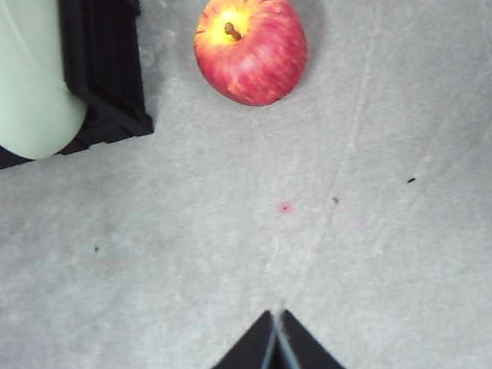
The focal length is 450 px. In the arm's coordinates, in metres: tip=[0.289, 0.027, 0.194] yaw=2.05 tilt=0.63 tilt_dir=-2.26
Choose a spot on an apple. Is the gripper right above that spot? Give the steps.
Apple: pixel (249, 35)
Where the gripper would land: (349, 325)
Offset right in the image ≈ -0.049 m
Offset up in the image ≈ 0.174 m
Image right, in the arm's axes = (cos(yaw), sin(yaw)) = (cos(2.05), sin(2.05)) = (-0.461, 0.887)
Image up, in the arm's axes = (-sin(yaw), cos(yaw)) = (-0.887, -0.461)
Move = offset right · image right + offset up · image up = -0.049 · (-0.461, 0.887) + 0.174 · (-0.887, -0.461) = (-0.132, -0.124) m
Target = tip + move = (0.289, 0.027) + (-0.132, -0.124) = (0.157, -0.097) m
Length of the move = √((-0.132)² + (-0.124)²) = 0.181 m
Lined up (within 0.02 m)? 0.181 ≥ 0.02, so no
